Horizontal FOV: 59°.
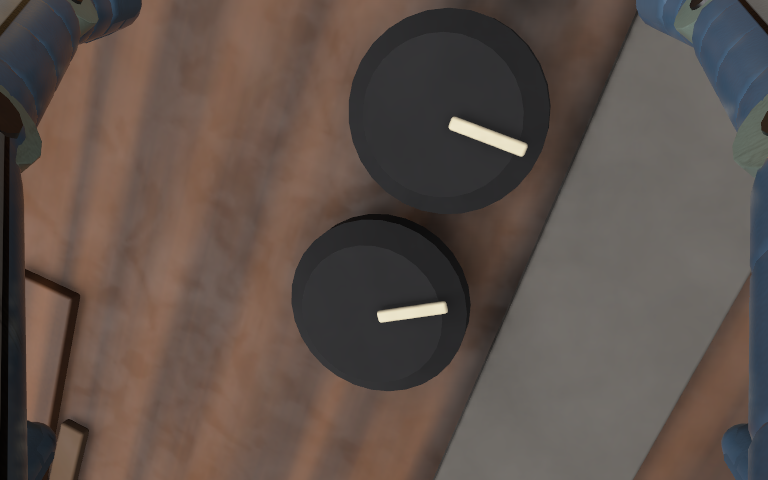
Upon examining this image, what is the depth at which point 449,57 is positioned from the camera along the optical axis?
28.1 centimetres

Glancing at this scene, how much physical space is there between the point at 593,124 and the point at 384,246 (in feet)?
0.355

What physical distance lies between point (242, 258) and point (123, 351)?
0.367 ft

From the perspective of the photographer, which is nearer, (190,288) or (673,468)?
(673,468)

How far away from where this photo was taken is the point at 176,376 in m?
0.423

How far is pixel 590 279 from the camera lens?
31.7 cm

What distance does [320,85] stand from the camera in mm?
348

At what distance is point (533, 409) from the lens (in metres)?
0.342

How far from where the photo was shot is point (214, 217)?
38.6 centimetres

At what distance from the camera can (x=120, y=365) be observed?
43.3cm

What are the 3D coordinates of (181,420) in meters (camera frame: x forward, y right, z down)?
(0.432, -0.130, 0.116)

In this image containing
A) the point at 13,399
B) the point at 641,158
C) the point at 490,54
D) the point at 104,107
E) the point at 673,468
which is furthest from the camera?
the point at 104,107

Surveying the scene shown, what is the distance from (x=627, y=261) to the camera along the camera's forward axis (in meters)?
0.310

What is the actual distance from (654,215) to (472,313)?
10.6 centimetres

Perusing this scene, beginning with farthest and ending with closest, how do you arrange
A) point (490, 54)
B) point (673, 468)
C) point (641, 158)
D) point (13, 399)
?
point (673, 468), point (641, 158), point (490, 54), point (13, 399)

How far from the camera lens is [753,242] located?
64 millimetres

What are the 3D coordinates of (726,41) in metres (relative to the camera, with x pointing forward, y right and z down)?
(0.092, 0.047, -0.027)

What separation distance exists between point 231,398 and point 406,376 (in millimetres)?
142

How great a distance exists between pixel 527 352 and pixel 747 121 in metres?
0.270

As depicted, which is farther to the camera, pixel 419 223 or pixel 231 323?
pixel 231 323

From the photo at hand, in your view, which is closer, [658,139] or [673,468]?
[658,139]

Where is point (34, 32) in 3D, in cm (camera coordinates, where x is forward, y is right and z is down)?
(9.0, -4.6, -2.8)

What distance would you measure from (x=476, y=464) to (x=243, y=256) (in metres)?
0.173
